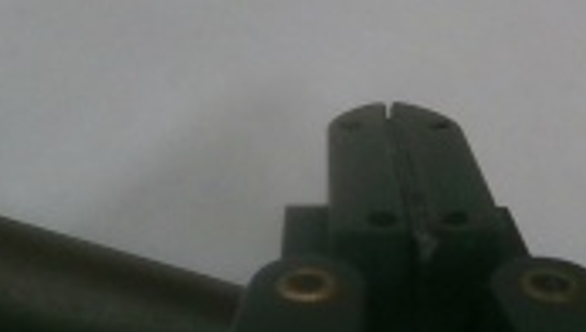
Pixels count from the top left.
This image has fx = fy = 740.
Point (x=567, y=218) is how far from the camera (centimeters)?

I'd say 13.7 centimeters.

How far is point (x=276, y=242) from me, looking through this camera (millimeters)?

Somewhere near 119 millimeters.

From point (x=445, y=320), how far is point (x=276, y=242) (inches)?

Somewhere around 1.8 inches.

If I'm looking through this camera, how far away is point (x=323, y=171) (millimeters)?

127 millimeters or so.

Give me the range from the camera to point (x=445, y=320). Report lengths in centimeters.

Maybe 7.7 centimeters.

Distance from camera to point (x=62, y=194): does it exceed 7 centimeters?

Yes

